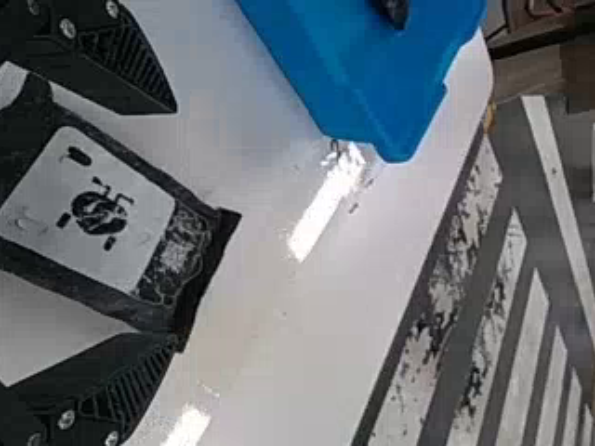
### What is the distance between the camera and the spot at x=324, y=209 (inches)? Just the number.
13.7

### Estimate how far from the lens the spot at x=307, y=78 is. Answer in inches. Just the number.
11.5

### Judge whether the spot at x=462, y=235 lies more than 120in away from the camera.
nope

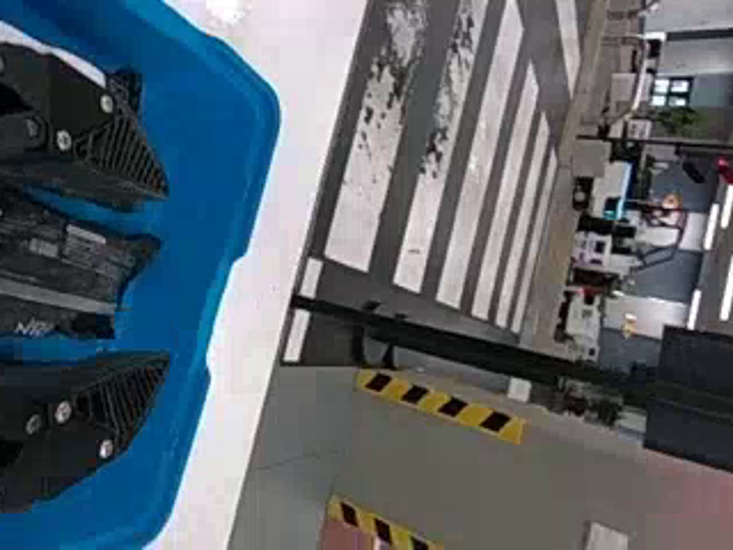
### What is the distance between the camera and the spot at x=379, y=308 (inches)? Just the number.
98.4

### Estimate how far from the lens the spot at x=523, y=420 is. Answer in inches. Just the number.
82.9

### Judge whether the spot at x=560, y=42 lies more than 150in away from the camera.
yep

